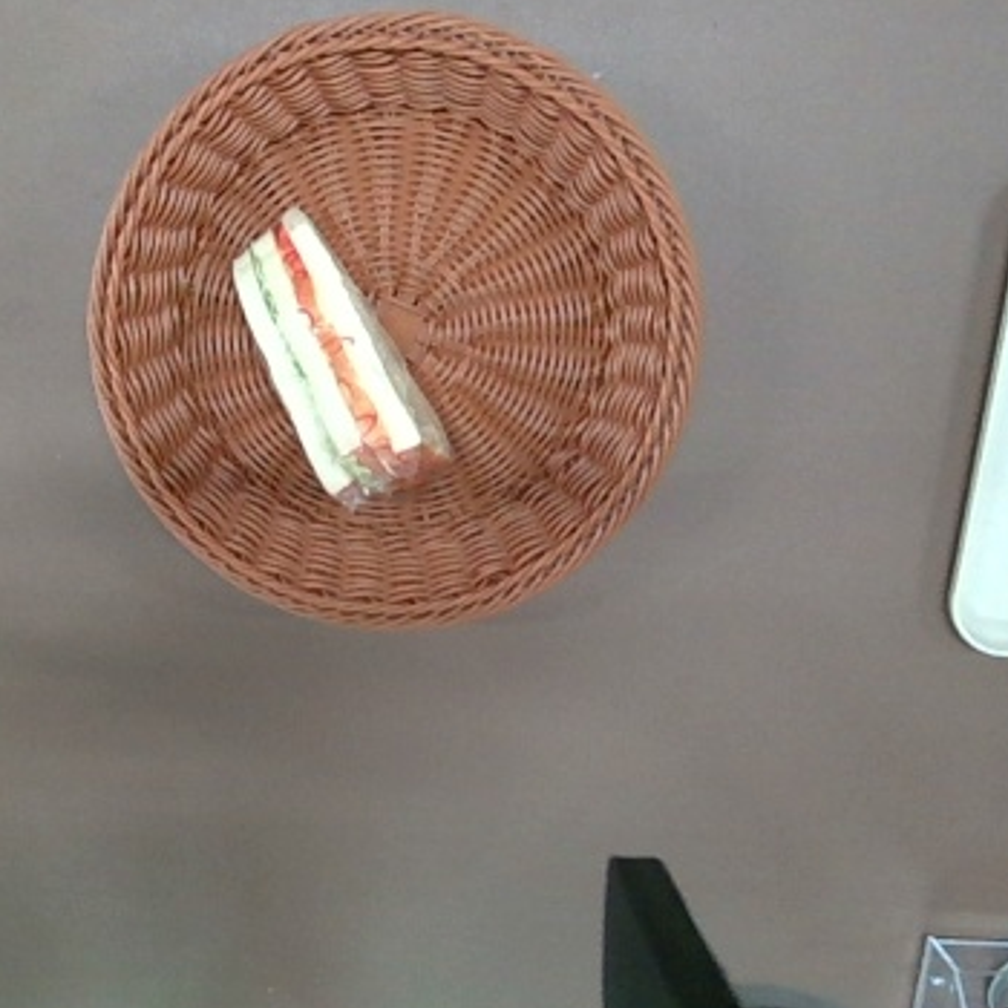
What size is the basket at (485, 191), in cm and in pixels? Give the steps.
Actual size ≈ 29.2 cm
Edges: (394, 15), (394, 626)
Size in the image = 626 − 15 = 611 px
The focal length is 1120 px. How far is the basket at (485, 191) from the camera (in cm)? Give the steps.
Distance from the camera = focal length × actual size ÷ size in the image = 1120 × 29.2 ÷ 611 = 53.5 cm
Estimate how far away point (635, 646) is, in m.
0.637
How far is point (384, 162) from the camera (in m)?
0.559
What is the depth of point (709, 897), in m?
0.677
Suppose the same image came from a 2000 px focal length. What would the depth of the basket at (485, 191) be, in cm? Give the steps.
Distance from the camera = focal length × actual size ÷ size in the image = 2000 × 29.2 ÷ 611 = 95.6 cm
